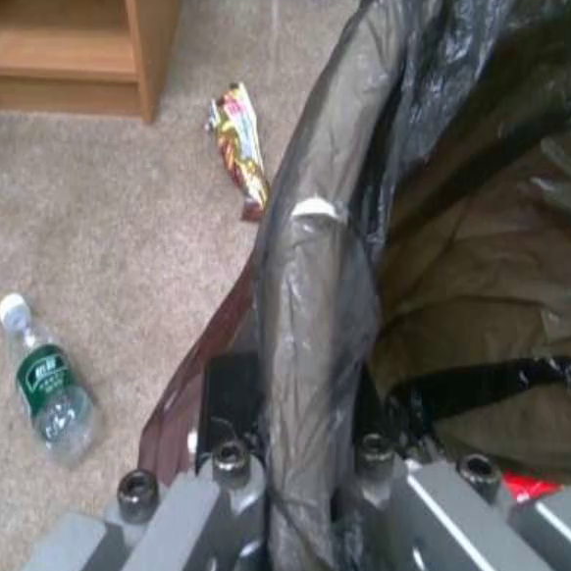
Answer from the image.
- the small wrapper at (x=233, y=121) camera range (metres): 0.742
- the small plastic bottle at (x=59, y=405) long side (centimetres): 19.7
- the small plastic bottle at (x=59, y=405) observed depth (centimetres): 52.6
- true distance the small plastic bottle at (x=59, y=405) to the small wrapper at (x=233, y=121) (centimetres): 41.7
